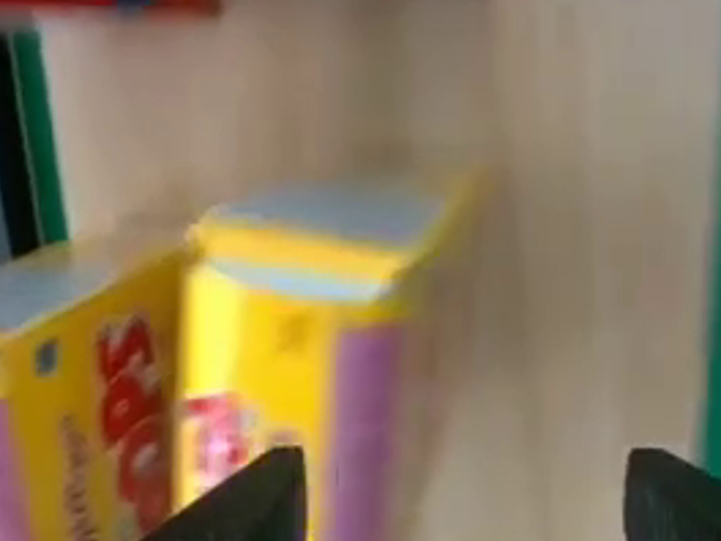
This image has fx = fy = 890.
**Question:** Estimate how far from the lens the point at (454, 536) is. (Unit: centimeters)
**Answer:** That's 28.4 cm.

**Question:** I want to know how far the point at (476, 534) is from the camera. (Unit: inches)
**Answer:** 11.1 in or so.

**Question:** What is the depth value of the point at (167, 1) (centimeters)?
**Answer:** Close to 22.5 cm.

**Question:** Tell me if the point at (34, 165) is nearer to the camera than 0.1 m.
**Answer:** No

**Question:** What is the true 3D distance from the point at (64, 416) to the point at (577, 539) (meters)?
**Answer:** roughly 0.171 m

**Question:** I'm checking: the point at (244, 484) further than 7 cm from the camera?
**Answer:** Yes

